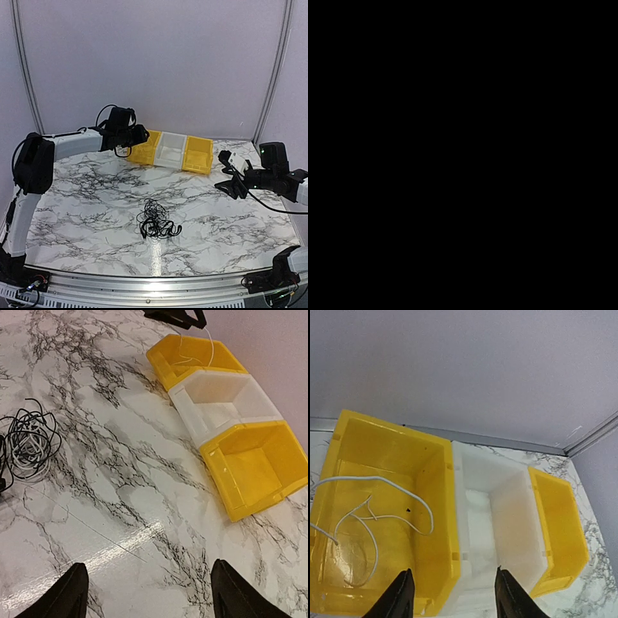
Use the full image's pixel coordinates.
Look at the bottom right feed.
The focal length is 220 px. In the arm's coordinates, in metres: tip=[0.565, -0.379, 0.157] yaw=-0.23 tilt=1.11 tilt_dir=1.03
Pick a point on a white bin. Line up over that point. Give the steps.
White bin: at (513, 496)
Spot straight below the gripper: (383, 586)
Offset right in the picture ≈ 0.148 m
Offset up in the picture ≈ 0.119 m
Picture right, in the arm's axes = (cos(yaw), sin(yaw)) = (cos(-0.23), sin(-0.23)) = (0.974, -0.228)
Picture up, in the arm's axes = (-sin(yaw), cos(yaw)) = (0.228, 0.974)
Move = offset right × picture right + offset up × picture up = 0.148 × (0.974, -0.228) + 0.119 × (0.228, 0.974) = (0.171, 0.082) m
Target = tip + move = (0.565, -0.379) + (0.171, 0.082) = (0.736, -0.297) m
Distance to move = √(0.171² + 0.082²) = 0.190 m
Already lined up (within 0.02 m)? 0.190 ≥ 0.02, so no
